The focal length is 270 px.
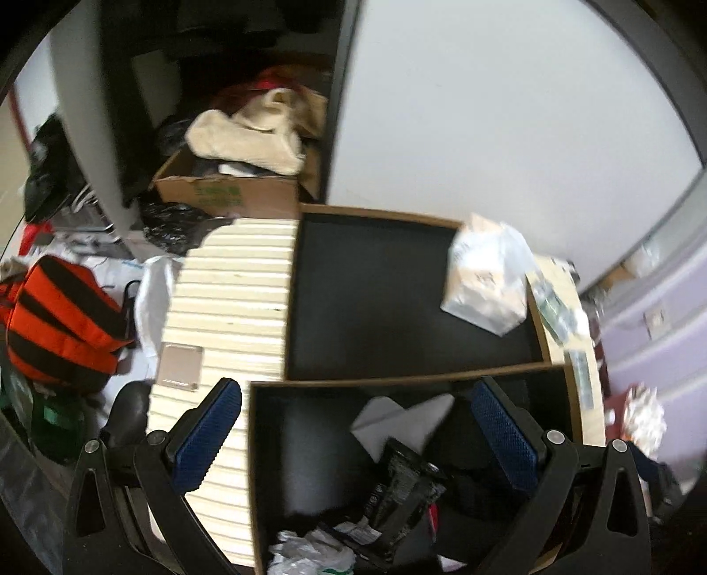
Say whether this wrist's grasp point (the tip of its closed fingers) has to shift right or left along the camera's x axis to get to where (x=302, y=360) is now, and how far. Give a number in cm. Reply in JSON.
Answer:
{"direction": "left", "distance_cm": 5.3}

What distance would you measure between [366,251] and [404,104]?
0.631 feet

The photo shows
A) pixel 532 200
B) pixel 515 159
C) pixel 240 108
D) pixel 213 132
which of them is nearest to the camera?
pixel 515 159

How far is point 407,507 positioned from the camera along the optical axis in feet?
0.541

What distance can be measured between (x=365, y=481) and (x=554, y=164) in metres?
0.464

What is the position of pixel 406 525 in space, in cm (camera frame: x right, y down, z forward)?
(4.0, 18.3, 15.8)

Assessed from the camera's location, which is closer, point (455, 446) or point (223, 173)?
point (455, 446)

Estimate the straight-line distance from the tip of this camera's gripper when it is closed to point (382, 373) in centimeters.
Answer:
14.4

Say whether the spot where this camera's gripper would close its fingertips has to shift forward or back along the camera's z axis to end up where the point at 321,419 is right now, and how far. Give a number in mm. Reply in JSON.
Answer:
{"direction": "forward", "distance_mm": 102}

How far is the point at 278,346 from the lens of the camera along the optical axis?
0.267 metres

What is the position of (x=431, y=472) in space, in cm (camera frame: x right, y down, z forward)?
(6.5, 15.3, 19.4)

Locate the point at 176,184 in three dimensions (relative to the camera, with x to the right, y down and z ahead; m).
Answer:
(-0.371, -0.232, 0.430)

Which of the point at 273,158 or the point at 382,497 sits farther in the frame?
the point at 273,158

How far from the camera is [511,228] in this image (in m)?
0.302

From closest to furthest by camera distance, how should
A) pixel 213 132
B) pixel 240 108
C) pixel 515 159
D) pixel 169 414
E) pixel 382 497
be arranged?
pixel 382 497 < pixel 169 414 < pixel 515 159 < pixel 213 132 < pixel 240 108

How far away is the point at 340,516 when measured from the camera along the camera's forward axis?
0.598 ft

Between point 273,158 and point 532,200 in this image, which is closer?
point 532,200

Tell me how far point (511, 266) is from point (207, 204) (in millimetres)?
561

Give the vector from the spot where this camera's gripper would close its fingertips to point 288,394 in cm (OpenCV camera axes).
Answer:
(-6.1, 5.3, 9.8)

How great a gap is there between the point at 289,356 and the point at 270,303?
66 mm

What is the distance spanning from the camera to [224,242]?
32.2 centimetres

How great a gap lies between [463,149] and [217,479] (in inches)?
18.54

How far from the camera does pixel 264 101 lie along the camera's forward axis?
386mm

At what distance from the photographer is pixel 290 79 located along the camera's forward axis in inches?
20.44

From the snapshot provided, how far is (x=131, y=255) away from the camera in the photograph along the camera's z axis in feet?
1.764

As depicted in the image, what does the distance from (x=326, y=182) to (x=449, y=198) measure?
0.186 metres

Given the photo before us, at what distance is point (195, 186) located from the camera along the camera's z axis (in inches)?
17.45
